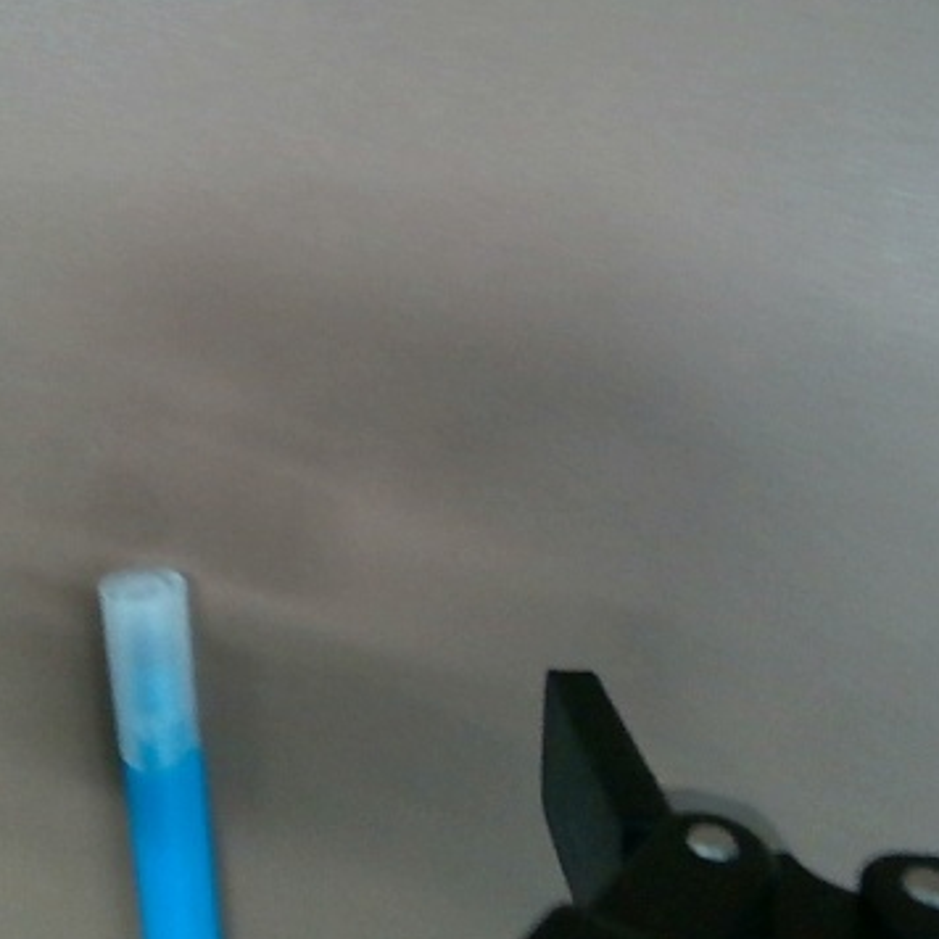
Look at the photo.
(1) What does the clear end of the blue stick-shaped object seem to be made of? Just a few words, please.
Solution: Translucent plastic
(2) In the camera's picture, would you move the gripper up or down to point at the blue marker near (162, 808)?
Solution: down
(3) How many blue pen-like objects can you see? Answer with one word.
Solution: One
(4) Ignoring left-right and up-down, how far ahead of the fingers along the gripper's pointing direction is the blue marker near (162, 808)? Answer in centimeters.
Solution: 3.0
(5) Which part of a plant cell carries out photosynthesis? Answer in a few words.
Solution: The chloroplast
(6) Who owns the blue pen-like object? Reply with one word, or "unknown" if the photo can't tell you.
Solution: Unknown
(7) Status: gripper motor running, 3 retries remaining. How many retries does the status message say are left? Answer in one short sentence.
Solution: There are 3 retries remaining.
